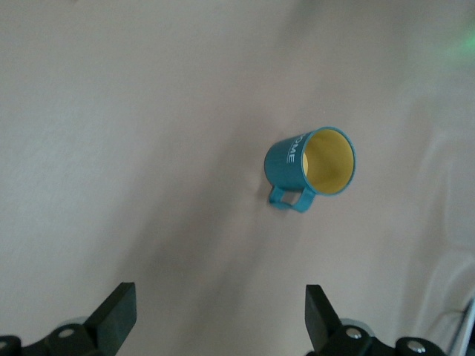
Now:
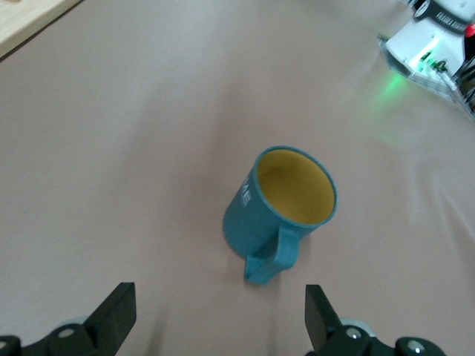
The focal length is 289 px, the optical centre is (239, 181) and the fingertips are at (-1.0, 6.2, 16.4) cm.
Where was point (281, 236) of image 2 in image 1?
[304, 194]
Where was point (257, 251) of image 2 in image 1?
[283, 187]
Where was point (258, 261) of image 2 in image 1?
[282, 192]
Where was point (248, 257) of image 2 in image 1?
[275, 187]
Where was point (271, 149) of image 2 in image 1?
[323, 128]
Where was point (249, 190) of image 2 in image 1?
[295, 155]
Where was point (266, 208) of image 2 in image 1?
[301, 173]
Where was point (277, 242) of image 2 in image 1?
[300, 196]
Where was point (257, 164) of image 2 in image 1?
[308, 138]
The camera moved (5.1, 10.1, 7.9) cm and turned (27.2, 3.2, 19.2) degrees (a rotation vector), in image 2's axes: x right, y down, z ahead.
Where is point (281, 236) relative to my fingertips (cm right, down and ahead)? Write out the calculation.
Same point in image 1: (304, 194)
Lens distortion: small
With the camera's turn undone = (304, 194) rotated by (-27.2, -3.2, -19.2) degrees = (320, 318)
Disparity in y = 318 − 236 = 82 px
Pixels from centre = 318 − 181 = 137 px
Depth = (focal length × move down − pixels from centre × move ahead) ÷ disparity = (289 × 10.1 − 137 × 7.9) ÷ 82 = (2918.9 − 1082.3) ÷ 82 = 1836.6 ÷ 82 = 22.4 cm
Right of the camera = (x − centre x) × depth ÷ focal length = (281 − 239) × 22.4 ÷ 289 = 3.3 cm
Down from the camera = (y − centre y) × depth ÷ focal length = (236 − 181) × 22.4 ÷ 289 = 4.3 cm
Offset = (right, down, depth) − fingertips = (3.3, 4.3, 22.4) − (-1.0, 6.2, 16.4) = (4.3, -1.9, 6.0) cm
Is that point where the fingertips would close? no
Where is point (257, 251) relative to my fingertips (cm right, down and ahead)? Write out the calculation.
Same point in image 1: (283, 187)
Lens distortion: small
With the camera's turn undone = (283, 187) rotated by (-27.2, -3.2, -19.2) degrees = (295, 319)
Disparity in y = 319 − 251 = 68 px
Pixels from centre = 319 − 181 = 138 px
Depth = (focal length × move down − pixels from centre × move ahead) ÷ disparity = (289 × 10.1 − 138 × 7.9) ÷ 68 = (2918.9 − 1090.2) ÷ 68 = 1828.7 ÷ 68 = 26.9 cm
Right of the camera = (x − centre x) × depth ÷ focal length = (257 − 239) × 26.9 ÷ 289 = 1.7 cm
Down from the camera = (y − centre y) × depth ÷ focal length = (251 − 181) × 26.9 ÷ 289 = 6.5 cm
Offset = (right, down, depth) − fingertips = (1.7, 6.5, 26.9) − (-1.0, 6.2, 16.4) = (2.7, 0.3, 10.5) cm
Is that point where the fingertips would close? no
